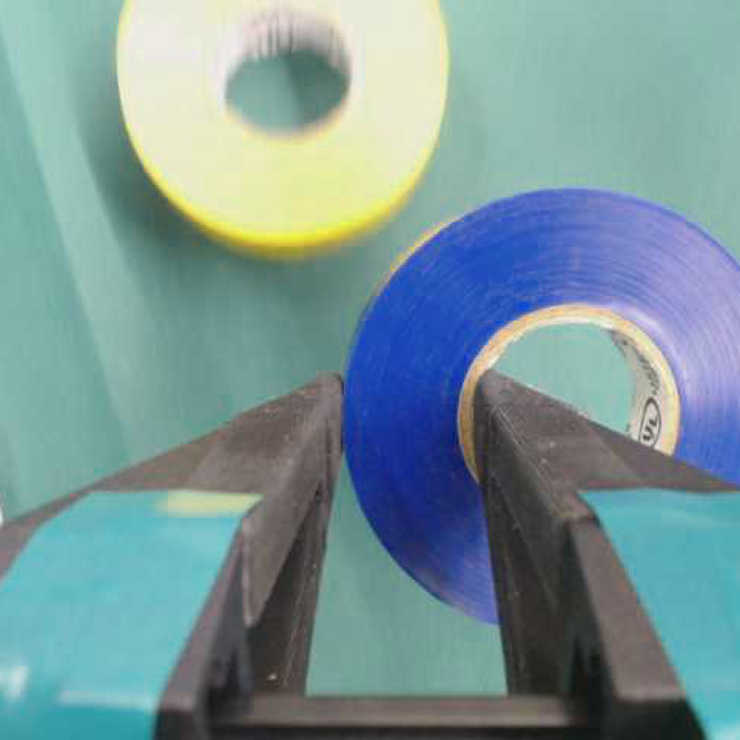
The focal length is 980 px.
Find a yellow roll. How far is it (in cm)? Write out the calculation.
Position in the image: (285, 196)
Opposite edges: (128, 129), (438, 129)
Span in the image = 438 - 128 = 310 px
Physical span ≈ 7.1 cm
Depth = focal length * physical span / span in the image = 980 * 7.1 / 310 = 22.4 cm
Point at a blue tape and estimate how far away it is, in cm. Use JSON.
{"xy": [529, 253], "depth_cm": 13.7}
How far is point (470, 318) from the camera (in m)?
0.139
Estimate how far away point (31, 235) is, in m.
0.240
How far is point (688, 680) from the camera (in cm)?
6.1
